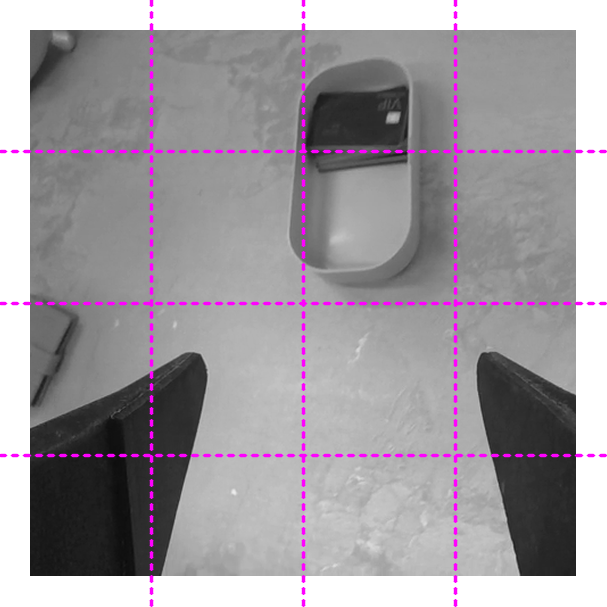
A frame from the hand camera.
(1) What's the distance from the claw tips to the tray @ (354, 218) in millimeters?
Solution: 294
